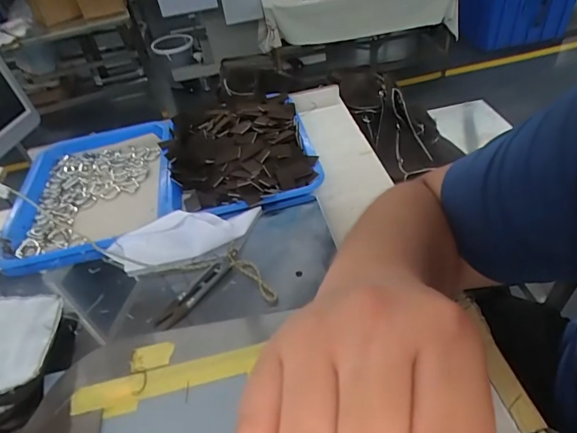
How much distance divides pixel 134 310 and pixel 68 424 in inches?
4.62

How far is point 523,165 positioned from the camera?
0.286 m

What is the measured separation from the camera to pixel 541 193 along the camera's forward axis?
0.270 meters

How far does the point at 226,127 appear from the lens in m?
0.652

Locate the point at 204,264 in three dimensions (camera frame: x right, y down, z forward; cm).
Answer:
(-9.7, 5.6, 47.4)

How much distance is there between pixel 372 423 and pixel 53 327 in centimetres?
40.2

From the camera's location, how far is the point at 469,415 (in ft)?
0.362

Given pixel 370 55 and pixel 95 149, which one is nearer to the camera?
pixel 95 149

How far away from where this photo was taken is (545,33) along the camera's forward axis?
2.340 metres

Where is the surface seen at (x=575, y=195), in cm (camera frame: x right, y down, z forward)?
(18.1, -1.3, 24.8)

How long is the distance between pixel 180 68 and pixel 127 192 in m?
1.959

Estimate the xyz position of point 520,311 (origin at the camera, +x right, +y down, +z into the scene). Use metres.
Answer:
(0.289, 0.118, 0.492)

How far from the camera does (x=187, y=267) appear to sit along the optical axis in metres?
0.477

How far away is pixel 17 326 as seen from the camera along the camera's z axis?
0.421 m

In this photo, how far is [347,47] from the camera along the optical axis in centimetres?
211.5

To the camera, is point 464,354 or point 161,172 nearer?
point 464,354

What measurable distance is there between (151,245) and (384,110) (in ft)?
1.798

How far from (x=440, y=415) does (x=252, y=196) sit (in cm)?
44.3

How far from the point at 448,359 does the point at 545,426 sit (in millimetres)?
298

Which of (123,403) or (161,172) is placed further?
(161,172)

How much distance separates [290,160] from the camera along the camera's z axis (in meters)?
0.574

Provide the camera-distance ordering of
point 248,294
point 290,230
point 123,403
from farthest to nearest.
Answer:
point 290,230 → point 248,294 → point 123,403

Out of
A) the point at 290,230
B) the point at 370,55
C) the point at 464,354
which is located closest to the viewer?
the point at 464,354
